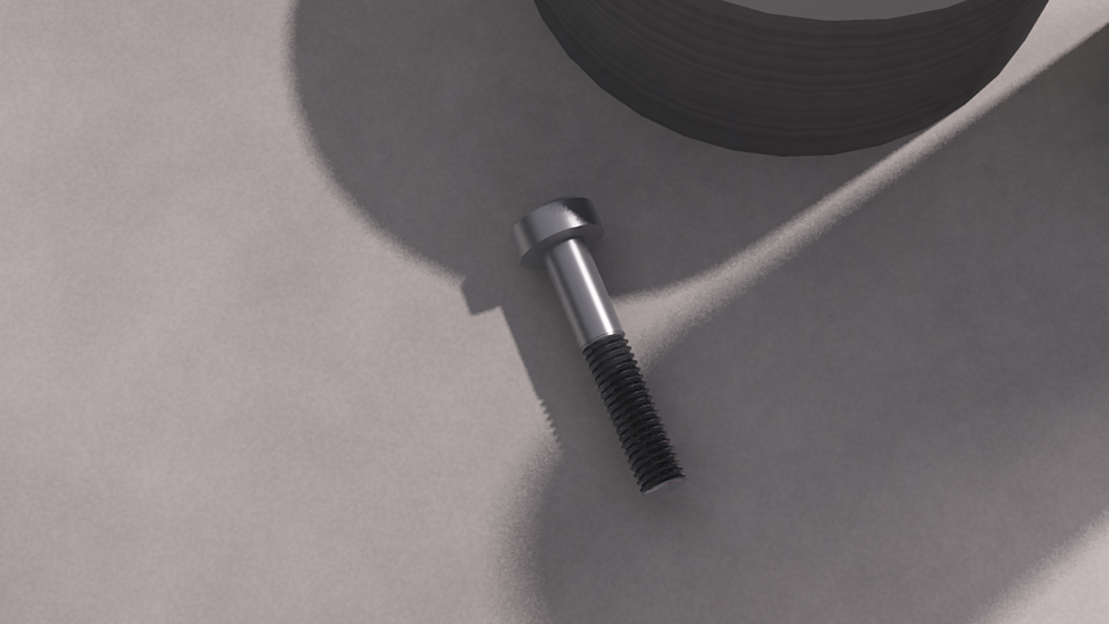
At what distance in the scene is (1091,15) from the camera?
0.277 m

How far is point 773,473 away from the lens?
250 millimetres

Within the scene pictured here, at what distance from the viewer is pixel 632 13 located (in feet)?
0.791

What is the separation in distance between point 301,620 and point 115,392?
50 mm

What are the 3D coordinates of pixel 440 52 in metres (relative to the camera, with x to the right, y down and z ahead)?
(-0.021, -0.047, 0.275)

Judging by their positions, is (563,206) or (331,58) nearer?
(563,206)

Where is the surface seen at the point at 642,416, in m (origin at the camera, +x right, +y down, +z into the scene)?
(0.014, 0.017, 0.242)

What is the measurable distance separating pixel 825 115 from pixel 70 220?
0.429 feet

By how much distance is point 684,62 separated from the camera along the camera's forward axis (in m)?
0.245

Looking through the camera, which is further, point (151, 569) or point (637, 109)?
point (637, 109)

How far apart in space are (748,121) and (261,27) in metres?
0.090

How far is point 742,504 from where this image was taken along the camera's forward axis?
24.9 centimetres

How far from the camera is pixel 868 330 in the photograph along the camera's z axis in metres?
0.258

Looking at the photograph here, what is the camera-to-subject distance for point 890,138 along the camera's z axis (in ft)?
0.878

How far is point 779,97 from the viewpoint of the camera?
247mm

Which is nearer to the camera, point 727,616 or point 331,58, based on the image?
point 727,616

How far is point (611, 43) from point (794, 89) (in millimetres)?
32

